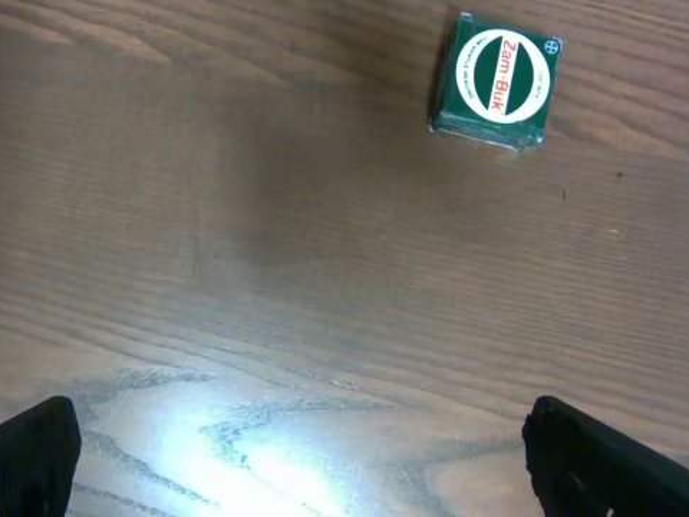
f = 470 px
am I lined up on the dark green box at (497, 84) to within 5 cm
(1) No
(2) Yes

1

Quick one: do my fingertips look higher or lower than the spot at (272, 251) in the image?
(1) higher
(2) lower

2

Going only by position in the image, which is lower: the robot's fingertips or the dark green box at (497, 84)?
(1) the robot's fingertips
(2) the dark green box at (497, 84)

1

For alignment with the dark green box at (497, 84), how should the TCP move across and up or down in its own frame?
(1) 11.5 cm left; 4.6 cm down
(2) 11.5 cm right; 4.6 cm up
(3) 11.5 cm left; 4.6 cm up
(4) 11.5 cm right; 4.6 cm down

2

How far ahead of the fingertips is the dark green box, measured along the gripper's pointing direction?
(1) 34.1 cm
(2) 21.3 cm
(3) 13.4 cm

2

